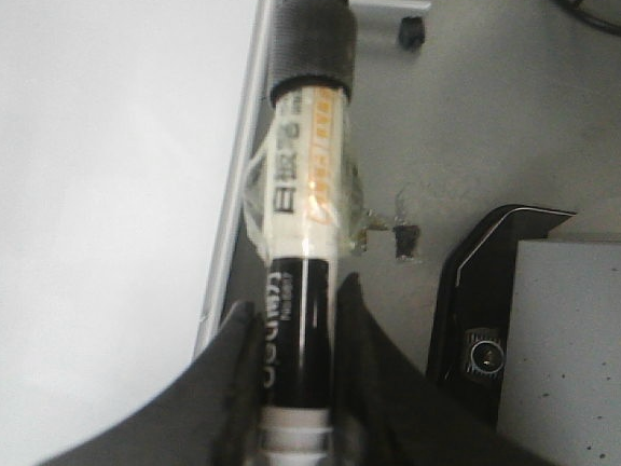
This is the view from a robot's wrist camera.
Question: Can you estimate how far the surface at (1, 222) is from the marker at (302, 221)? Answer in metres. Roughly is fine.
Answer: 0.21 metres

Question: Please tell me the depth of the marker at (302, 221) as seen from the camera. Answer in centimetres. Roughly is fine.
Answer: 11 centimetres

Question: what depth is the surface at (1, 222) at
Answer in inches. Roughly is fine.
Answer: 10 inches

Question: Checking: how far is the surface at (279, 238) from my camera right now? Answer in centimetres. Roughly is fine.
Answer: 12 centimetres

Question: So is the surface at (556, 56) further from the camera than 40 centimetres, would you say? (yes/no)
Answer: yes

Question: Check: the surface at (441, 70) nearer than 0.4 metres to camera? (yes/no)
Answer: no

